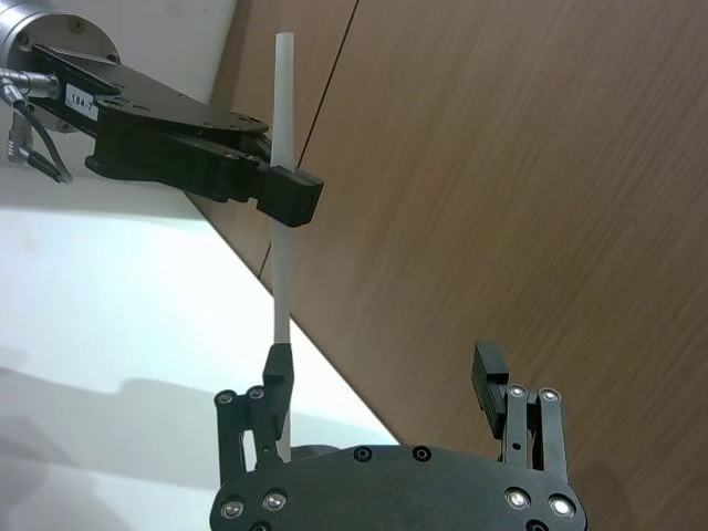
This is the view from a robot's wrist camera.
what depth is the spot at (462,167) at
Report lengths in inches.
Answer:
18.7
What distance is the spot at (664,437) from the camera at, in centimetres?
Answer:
33.2
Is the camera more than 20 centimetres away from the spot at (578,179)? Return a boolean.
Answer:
True
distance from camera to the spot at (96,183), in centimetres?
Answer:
85.6
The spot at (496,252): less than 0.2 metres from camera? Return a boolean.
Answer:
False
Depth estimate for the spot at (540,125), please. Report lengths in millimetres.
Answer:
414
